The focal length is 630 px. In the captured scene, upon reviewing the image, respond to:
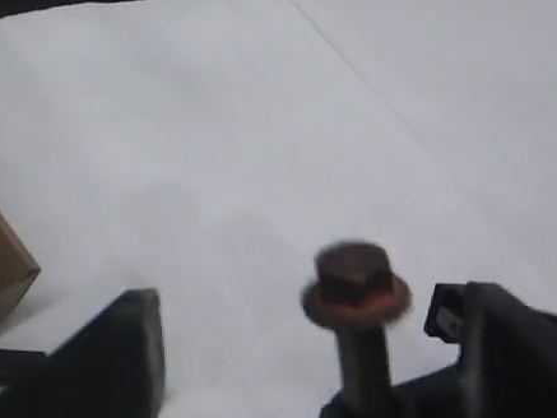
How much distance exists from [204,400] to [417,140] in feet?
1.31

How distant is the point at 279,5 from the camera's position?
0.67 meters

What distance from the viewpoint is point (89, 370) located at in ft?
0.29

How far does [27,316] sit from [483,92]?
46.5cm

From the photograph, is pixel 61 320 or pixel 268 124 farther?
pixel 268 124

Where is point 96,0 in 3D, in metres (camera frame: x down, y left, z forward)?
(-0.173, 0.151, 0.519)

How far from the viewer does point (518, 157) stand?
620mm

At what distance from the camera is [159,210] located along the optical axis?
43.2 cm

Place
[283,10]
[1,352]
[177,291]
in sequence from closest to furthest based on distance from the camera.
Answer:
[1,352]
[177,291]
[283,10]

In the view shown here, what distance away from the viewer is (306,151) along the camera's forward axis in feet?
1.83

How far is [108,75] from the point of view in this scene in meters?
0.47

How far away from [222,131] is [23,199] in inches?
6.91

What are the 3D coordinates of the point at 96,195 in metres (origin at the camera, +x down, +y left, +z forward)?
(-0.009, 0.116, 0.410)

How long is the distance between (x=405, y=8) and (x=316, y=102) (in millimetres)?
141

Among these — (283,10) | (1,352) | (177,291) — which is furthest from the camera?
(283,10)

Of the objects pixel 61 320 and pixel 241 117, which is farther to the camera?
pixel 241 117

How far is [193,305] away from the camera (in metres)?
0.41

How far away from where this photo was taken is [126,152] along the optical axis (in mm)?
443

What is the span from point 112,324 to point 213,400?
29.4cm

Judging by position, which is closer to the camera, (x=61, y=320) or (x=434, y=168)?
(x=61, y=320)

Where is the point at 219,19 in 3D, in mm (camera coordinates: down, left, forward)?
(-181, 56, 591)

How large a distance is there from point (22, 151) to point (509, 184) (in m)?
0.46

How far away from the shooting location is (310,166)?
1.804 feet
